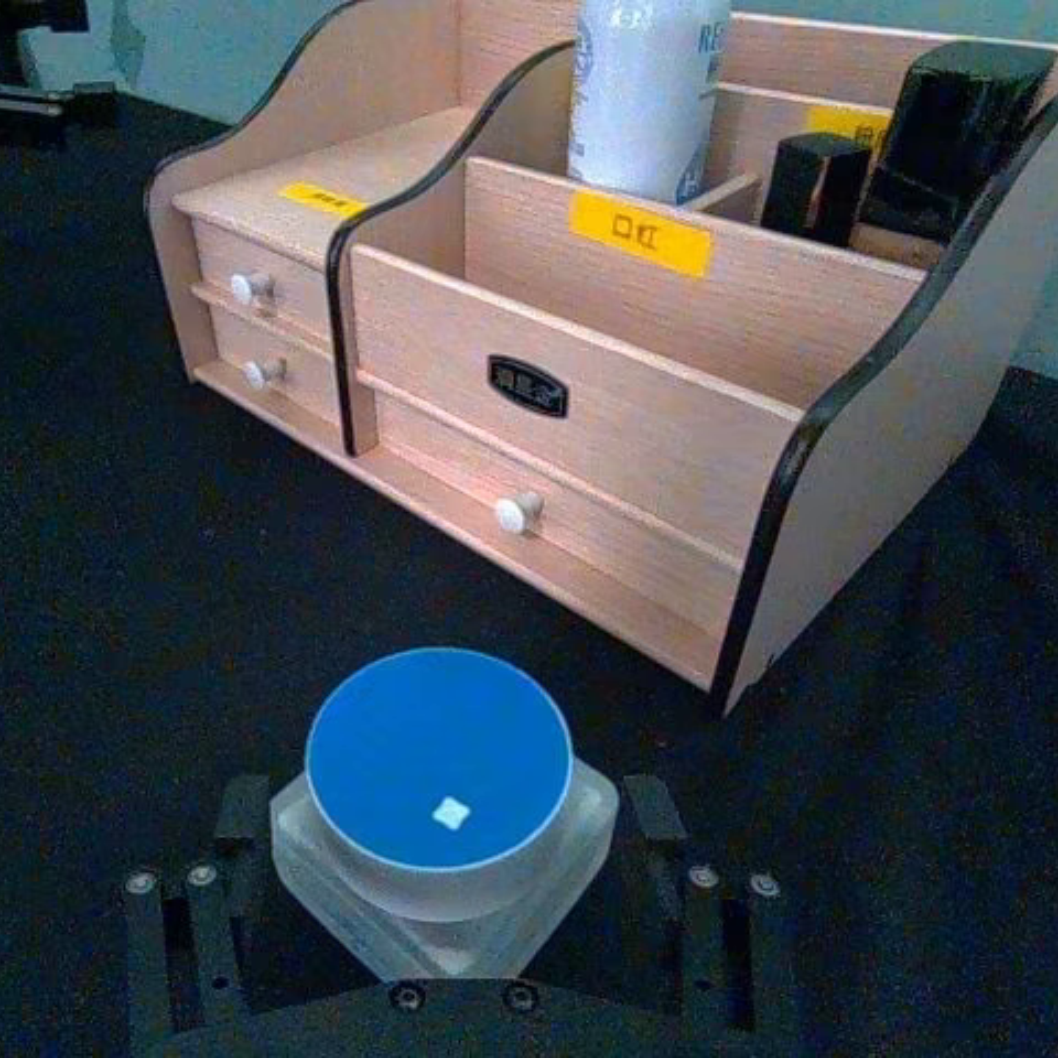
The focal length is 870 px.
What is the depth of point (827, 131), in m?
0.268
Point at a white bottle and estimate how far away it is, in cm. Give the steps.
Position in the image: (646, 54)
Edge pixels: (575, 93), (712, 103)
Apparent span = √((712 − 575)² + (103 − 93)²) = 137 px
True span ≈ 4.2 cm
Distance = focal length × true span / apparent span = 870 × 4.2 / 137 = 26.7 cm
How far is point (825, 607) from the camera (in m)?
0.280
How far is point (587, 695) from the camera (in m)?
0.258
